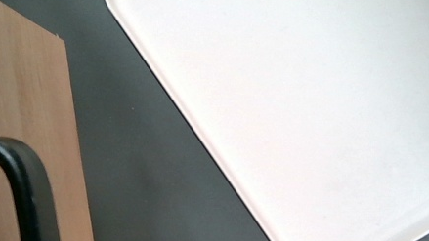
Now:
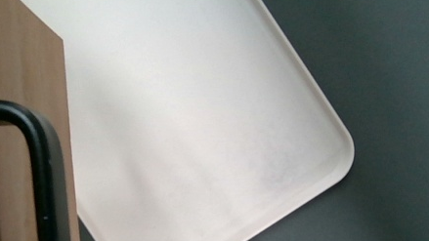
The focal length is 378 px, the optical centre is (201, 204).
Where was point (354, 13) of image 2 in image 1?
out of view
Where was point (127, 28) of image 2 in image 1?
[299, 3]
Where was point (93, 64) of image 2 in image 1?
[260, 45]
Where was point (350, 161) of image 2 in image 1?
out of view
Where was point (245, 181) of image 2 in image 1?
out of view
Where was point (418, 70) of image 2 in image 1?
out of view
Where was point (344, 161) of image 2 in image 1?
out of view
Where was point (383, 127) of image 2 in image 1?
out of view
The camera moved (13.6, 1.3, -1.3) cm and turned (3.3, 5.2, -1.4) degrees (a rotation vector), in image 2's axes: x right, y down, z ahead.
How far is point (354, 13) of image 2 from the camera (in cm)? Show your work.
Same point in image 1: out of view, so can't triangulate
Depth by eye ≈ 35.7 cm
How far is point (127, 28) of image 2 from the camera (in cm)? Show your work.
Same point in image 1: (299, 3)
Lens distortion: small
Without the rotation = (299, 3) rotated by (-3.3, -5.2, 1.4) degrees = (265, 36)
Parallax in x = 265 − 127 = 138 px
Pixels from centre = 265 − 201 = 64 px
Depth = (focal length × move right − pixels from centre × move ahead) / parallax = (378 × 13.6 − 64 × (-1.3)) / 138 = (5140.8 − (-83.2)) / 138 = 5224 / 138 = 37.9 cm
